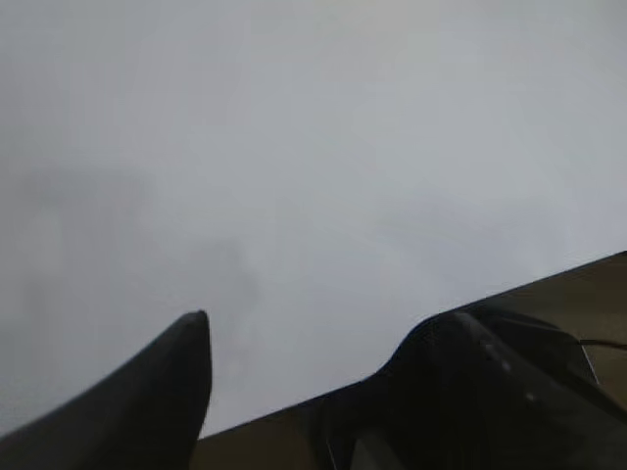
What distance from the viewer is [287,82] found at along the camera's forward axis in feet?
1.203

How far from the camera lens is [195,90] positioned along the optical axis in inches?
14.22

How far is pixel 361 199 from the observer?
1.144 feet

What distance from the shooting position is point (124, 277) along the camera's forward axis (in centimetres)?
32.8

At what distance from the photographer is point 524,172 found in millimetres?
360

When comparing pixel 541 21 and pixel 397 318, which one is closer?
pixel 397 318

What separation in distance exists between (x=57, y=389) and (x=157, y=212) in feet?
0.420

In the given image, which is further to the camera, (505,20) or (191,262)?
(505,20)

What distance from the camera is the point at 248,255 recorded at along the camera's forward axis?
0.335m

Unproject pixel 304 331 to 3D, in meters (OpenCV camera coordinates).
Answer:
(-0.006, 0.076, 0.325)

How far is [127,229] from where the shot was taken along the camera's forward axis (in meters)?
0.335

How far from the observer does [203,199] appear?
34.3 cm

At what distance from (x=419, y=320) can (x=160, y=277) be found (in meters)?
0.180

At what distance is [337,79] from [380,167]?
0.253 ft

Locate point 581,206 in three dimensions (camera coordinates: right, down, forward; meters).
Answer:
(0.196, -0.009, 0.356)

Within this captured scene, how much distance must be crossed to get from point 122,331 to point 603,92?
1.300 ft

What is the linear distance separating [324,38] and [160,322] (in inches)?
9.58

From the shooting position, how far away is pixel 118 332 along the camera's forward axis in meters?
0.319

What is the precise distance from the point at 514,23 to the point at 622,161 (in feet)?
0.446

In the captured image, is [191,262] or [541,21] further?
[541,21]

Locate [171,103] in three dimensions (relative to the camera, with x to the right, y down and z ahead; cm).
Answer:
(-10.5, -8.5, 35.8)
